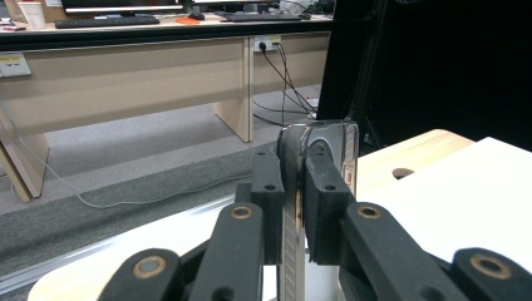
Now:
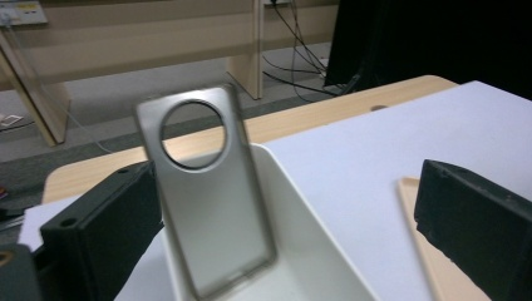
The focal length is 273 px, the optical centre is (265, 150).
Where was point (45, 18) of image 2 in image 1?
[29, 69]
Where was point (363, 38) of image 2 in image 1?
[352, 82]
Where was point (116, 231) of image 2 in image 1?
on the gripper
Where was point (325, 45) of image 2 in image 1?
[312, 87]
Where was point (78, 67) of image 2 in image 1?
[61, 117]
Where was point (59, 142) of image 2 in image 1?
[35, 196]
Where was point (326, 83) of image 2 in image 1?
[317, 125]
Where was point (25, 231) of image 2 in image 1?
out of view
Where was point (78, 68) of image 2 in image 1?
[61, 118]
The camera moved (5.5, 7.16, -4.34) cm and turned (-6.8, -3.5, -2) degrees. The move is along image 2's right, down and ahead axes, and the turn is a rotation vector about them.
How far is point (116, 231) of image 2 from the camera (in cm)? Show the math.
In image 1: it moves with the camera, so can't triangulate
Depth by eye ≈ 6.7 cm
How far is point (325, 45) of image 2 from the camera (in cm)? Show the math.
In image 1: (312, 87)
Lens distortion: small
Corrected for the turn = (312, 87) rotated by (6.8, 3.5, 2) degrees = (334, 53)
Disparity in x = 334 - 325 = 9 px, too small to triangulate
Depth by eye ≈ 206.4 cm
